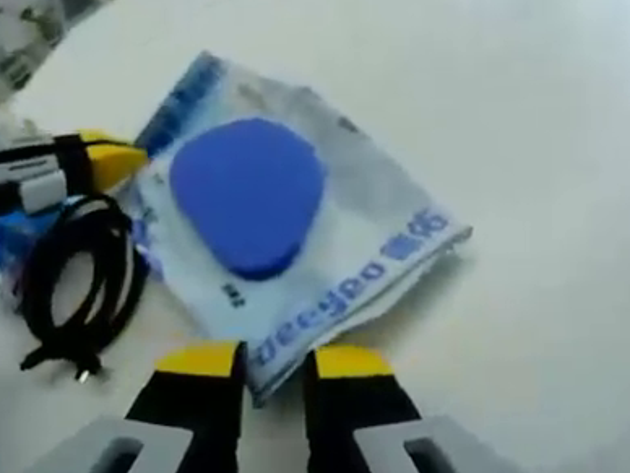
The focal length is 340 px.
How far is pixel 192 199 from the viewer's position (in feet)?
0.572

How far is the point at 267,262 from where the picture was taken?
0.481 ft

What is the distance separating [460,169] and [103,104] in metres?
0.365

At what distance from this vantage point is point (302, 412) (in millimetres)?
124

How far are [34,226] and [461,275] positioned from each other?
0.887 feet

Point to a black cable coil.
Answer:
[80,282]

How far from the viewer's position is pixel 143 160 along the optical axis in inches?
8.46

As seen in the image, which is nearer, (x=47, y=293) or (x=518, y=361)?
(x=518, y=361)

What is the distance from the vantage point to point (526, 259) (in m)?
0.127

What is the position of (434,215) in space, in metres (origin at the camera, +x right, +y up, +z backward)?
(0.049, 0.007, -0.134)

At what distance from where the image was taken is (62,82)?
0.438 meters

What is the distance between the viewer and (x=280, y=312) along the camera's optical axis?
132mm

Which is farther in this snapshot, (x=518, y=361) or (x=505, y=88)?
(x=505, y=88)

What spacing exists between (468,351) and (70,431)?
0.205 meters

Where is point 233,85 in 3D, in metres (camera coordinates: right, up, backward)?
(-0.054, 0.102, -0.212)

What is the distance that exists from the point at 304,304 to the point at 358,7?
0.889 feet

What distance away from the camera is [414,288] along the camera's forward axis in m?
0.137

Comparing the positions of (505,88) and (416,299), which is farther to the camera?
(505,88)
